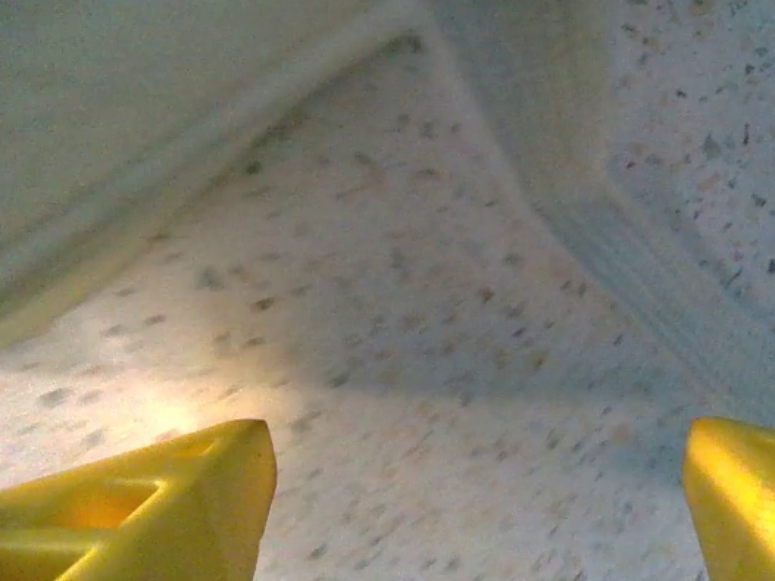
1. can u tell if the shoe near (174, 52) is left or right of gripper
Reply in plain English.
I'd say left.
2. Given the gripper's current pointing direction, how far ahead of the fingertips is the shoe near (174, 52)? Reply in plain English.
Around 3.0 centimeters forward.
